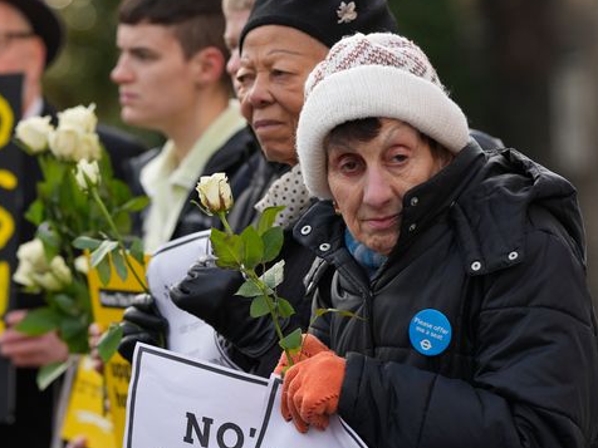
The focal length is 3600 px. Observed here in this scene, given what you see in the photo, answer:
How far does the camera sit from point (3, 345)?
10.9m

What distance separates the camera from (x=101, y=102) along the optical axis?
168ft

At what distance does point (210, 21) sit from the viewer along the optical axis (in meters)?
10.4

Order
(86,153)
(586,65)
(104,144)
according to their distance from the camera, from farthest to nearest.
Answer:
(586,65) > (104,144) > (86,153)

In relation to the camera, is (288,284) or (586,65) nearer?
(288,284)

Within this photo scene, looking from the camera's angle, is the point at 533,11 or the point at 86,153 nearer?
the point at 86,153

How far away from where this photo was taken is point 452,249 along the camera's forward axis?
633 cm

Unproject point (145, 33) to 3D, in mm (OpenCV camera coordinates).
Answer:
(-441, -548, 10318)

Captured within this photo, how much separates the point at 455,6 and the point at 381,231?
1634 inches

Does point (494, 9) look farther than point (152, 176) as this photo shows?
Yes

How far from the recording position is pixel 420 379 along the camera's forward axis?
6147 mm

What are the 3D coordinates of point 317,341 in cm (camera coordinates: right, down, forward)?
(3, 22, 659)

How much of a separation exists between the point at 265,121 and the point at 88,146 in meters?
1.85

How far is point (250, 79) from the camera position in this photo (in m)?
7.90

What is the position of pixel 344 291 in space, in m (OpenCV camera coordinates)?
(0.09, 0.13, 6.76)

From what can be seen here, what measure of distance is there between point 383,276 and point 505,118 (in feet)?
147

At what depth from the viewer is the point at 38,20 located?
42.1ft

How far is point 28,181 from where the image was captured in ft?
38.0

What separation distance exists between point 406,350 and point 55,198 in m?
3.37

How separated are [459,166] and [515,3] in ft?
156

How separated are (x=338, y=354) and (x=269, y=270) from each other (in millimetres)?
372

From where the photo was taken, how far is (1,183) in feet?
36.2

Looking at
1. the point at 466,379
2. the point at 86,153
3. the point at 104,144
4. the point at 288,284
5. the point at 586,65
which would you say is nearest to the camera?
the point at 466,379
